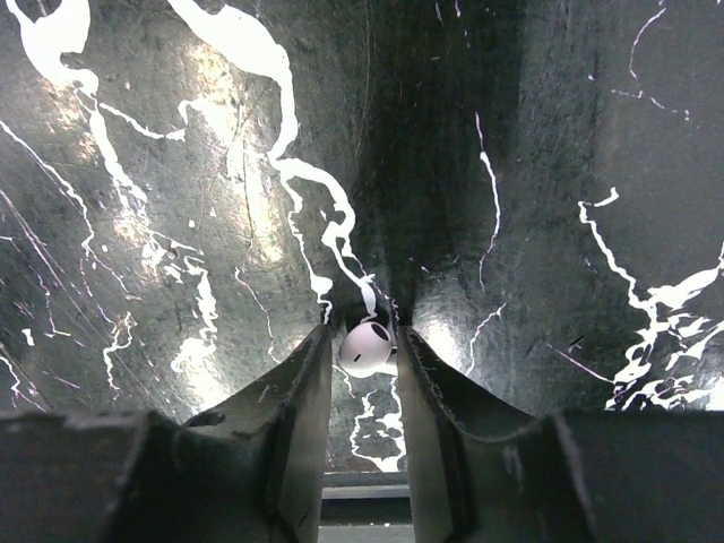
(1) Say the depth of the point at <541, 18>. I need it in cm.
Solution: 9.8 centimetres
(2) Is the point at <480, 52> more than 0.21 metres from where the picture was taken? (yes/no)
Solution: no
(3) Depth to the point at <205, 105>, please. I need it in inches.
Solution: 4.5 inches
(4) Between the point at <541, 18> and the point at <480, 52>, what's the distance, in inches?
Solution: 0.6 inches
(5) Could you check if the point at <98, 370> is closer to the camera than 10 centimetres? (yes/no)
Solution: no
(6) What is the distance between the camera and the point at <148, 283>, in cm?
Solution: 14.6 centimetres
